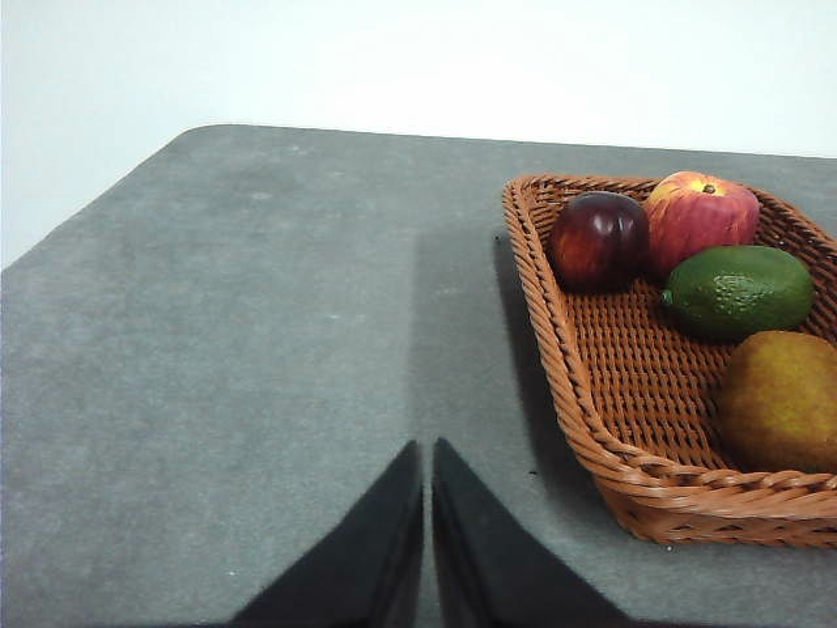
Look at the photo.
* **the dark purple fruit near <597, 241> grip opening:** 6.1 centimeters
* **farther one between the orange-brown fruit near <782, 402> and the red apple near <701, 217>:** the red apple
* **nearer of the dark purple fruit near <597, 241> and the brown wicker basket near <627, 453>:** the brown wicker basket
